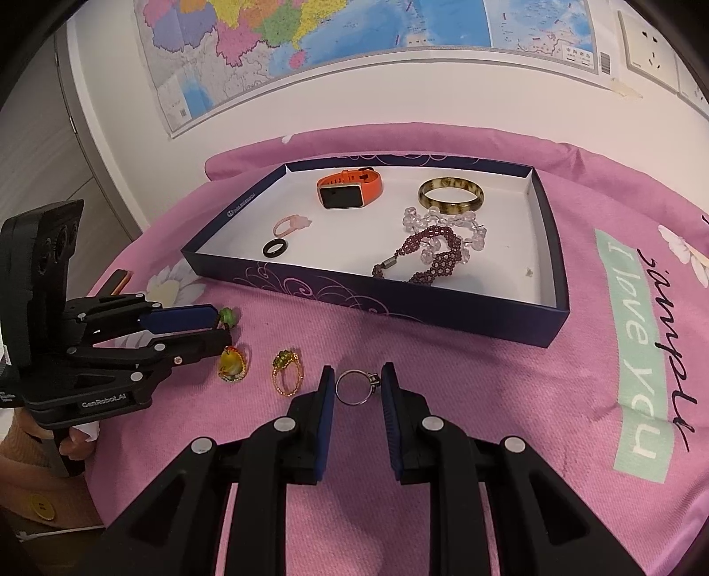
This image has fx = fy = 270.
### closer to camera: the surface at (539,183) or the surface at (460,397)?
surface at (460,397)

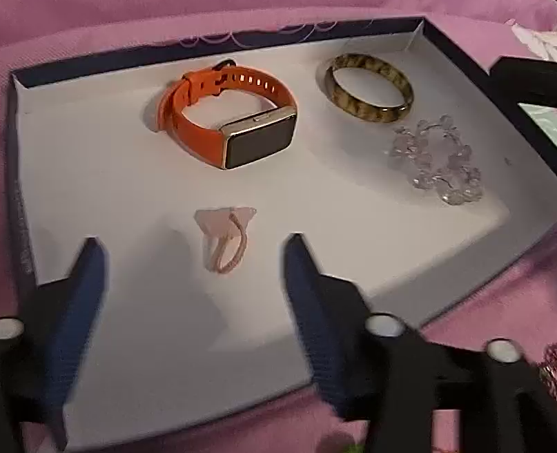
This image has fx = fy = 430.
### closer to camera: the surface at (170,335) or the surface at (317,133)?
surface at (170,335)

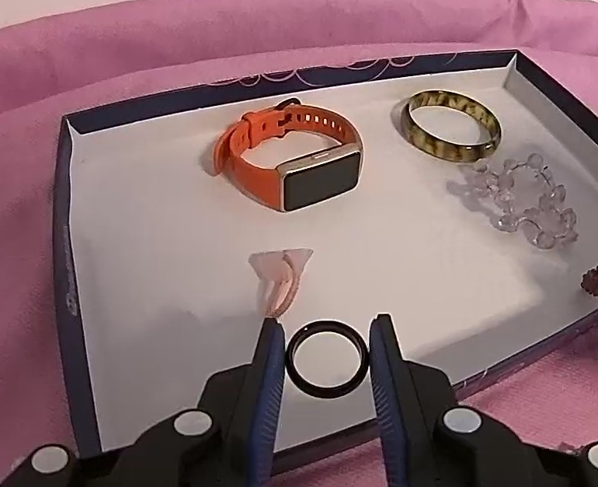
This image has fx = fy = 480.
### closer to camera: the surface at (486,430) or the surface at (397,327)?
surface at (486,430)

